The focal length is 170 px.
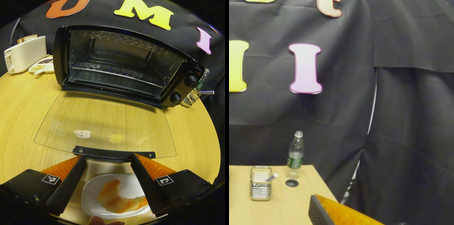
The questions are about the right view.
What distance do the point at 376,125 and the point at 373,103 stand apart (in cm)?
15.0

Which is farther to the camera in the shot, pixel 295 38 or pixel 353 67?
pixel 353 67

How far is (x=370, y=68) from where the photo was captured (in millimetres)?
987

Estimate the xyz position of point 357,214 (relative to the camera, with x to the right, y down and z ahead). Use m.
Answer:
(0.020, 0.082, 0.105)

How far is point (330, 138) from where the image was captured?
910mm

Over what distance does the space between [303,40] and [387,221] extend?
116.5cm

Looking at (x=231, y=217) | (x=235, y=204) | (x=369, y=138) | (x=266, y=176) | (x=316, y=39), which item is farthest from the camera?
(x=369, y=138)

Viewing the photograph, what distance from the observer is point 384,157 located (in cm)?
88.2

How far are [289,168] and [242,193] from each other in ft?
0.764

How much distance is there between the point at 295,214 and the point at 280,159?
1.353 feet

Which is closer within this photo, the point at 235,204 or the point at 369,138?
the point at 235,204

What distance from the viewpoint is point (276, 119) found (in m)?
0.755

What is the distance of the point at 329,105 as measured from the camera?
0.883 meters

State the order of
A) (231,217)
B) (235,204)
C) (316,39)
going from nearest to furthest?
(231,217)
(235,204)
(316,39)

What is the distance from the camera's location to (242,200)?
1.389 ft

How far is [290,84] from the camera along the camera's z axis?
0.775 m

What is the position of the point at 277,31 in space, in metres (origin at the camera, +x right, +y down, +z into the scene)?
(-0.268, -0.487, 0.731)

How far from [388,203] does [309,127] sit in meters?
0.647

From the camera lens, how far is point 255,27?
67.5cm

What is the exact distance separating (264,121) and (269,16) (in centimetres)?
64.7

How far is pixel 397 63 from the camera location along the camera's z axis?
0.865 m

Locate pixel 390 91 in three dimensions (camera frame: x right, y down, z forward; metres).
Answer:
(0.283, -0.131, 0.905)

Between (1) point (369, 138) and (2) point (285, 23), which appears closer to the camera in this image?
(2) point (285, 23)
